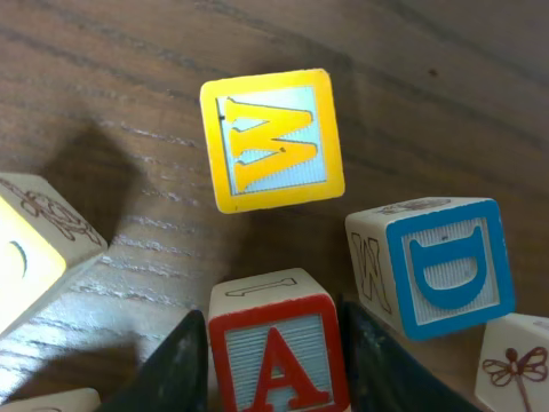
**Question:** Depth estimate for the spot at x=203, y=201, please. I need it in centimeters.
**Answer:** 11.3 cm

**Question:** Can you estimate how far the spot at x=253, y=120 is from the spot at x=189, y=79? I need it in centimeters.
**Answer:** 4.0 cm

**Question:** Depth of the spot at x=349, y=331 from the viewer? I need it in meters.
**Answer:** 0.084 m

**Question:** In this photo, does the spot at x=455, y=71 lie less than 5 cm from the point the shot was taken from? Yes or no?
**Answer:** No

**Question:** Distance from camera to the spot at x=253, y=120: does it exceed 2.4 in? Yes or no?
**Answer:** Yes

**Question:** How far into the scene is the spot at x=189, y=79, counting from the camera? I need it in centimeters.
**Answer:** 11.1 cm

